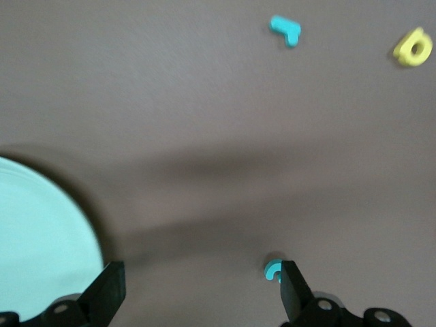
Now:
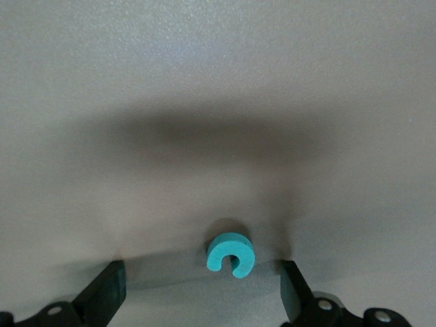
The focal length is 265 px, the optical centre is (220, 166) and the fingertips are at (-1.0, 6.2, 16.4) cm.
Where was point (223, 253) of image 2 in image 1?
[275, 269]
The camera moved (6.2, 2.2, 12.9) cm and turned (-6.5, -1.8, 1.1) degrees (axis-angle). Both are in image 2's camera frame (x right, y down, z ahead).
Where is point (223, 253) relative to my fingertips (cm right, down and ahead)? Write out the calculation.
Same point in image 1: (275, 269)
Lens distortion: small
With the camera's turn undone = (275, 269) rotated by (6.5, 1.8, -1.1) degrees = (283, 235)
Shift in x = 283 - 223 = 60 px
Pixels from centre = 283 - 220 = 63 px
Depth = (focal length * move right - pixels from centre * move ahead) / shift = (265 * 6.2 - 63 * 12.9) / 60 = (1643 - 812.7) / 60 = 830.3 / 60 = 13.8 cm
Right of the camera = (x - centre x) * depth / focal length = (223 - 220) * 13.8 / 265 = 0.2 cm
Down from the camera = (y - centre y) * depth / focal length = (253 - 166) * 13.8 / 265 = 4.5 cm
From the fingertips = (right, down, depth) - fingertips = (0.2, 4.5, 13.8) - (-1.0, 6.2, 16.4) = (1.2, -1.7, -2.6) cm
Between the fingers? no
